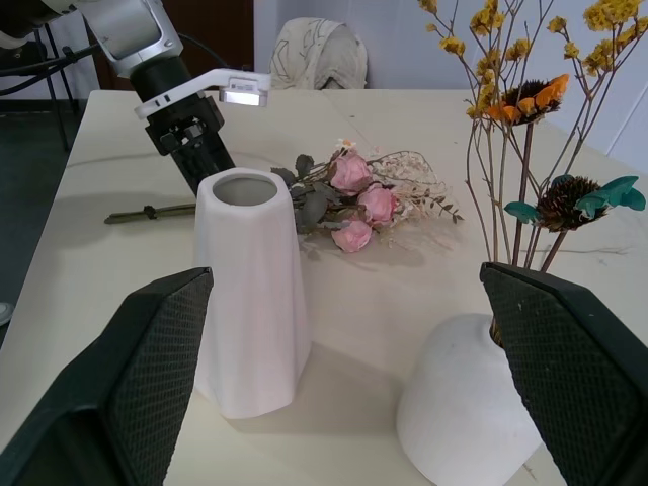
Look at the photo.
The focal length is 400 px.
Which is the more distant of the spot at pixel (399, 450) and the spot at pixel (592, 216)?
Answer:
spot at pixel (399, 450)
If I'm looking through this camera, how far away is the spot at pixel (366, 292)? Measure in centimetres. Digits only.
Answer:
35
Give me the depth of the spot at pixel (633, 141). Measure in centimetres. Digits only.
Answer:
61
